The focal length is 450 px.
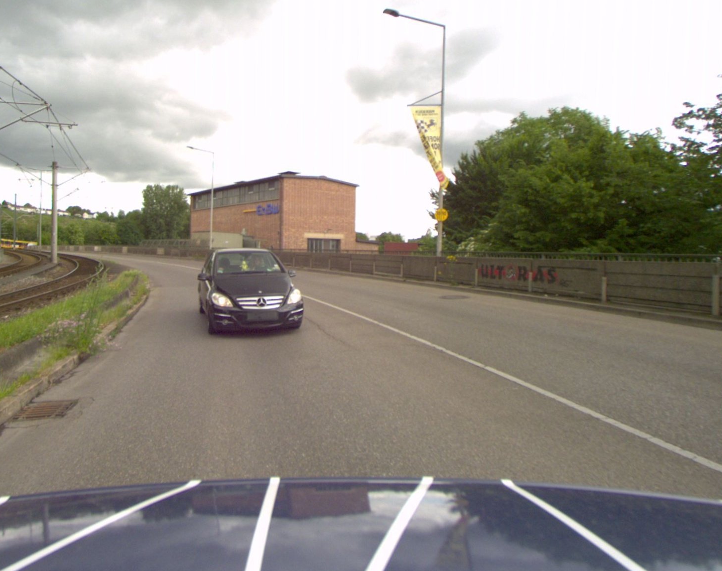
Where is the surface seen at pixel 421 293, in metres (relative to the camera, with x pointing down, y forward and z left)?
(0.23, 15.20, -1.73)

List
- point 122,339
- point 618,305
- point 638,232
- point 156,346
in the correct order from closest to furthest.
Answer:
1. point 156,346
2. point 122,339
3. point 618,305
4. point 638,232

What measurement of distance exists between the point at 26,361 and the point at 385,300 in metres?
9.87

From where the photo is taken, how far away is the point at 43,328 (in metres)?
6.92

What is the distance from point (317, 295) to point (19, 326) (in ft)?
29.5

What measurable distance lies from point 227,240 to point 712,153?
3861cm

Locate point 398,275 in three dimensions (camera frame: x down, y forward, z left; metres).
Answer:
(-0.42, 18.93, -1.29)

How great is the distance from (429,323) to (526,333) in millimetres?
1798

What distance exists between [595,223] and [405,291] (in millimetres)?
7915

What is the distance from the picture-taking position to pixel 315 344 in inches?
309

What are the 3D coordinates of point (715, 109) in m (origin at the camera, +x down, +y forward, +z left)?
(-4.95, 14.33, -9.53)

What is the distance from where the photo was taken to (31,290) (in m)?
14.2

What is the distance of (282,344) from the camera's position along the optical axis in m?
7.85

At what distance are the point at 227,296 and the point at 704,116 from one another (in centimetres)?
1420

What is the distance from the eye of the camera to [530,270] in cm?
1299

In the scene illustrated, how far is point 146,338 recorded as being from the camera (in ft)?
26.8

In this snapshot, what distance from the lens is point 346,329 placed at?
9.14m

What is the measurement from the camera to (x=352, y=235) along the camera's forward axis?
176 feet

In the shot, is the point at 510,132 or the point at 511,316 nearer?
the point at 511,316

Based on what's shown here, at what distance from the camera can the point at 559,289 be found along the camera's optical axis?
40.0 ft

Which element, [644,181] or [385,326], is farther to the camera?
[644,181]

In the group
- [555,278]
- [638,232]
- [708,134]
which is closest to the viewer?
[555,278]

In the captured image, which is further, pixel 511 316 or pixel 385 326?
pixel 511 316
